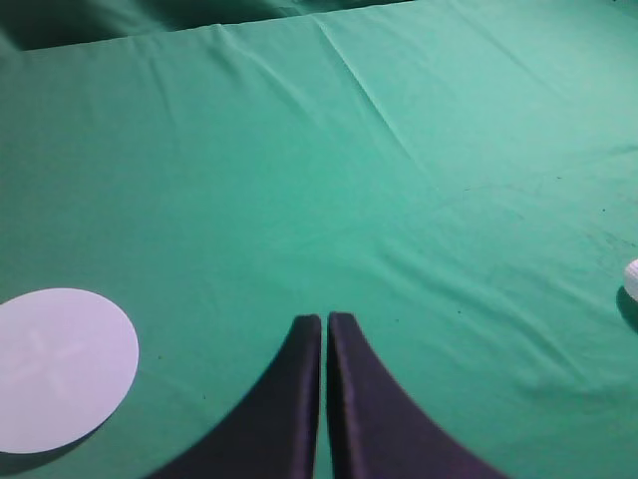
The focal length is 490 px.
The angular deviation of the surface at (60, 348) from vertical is 85°.
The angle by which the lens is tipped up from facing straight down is 37°.
